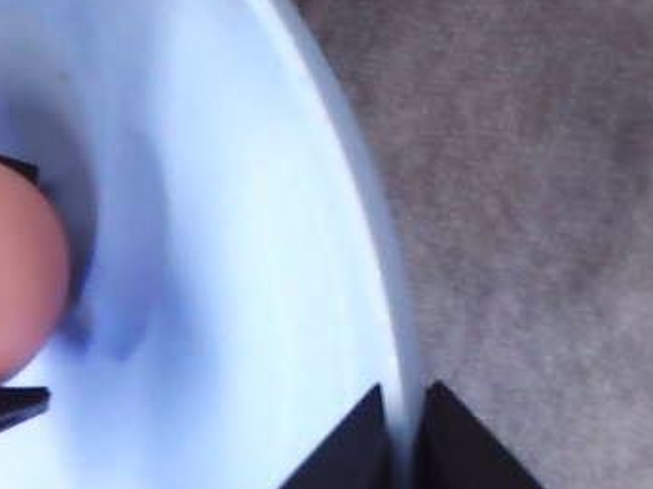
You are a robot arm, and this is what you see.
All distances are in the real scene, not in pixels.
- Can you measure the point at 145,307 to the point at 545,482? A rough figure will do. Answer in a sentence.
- The distance is about 0.11 m.
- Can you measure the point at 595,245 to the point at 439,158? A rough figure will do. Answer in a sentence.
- The distance is about 0.05 m.
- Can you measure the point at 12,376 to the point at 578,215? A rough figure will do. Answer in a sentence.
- The distance is about 0.14 m.
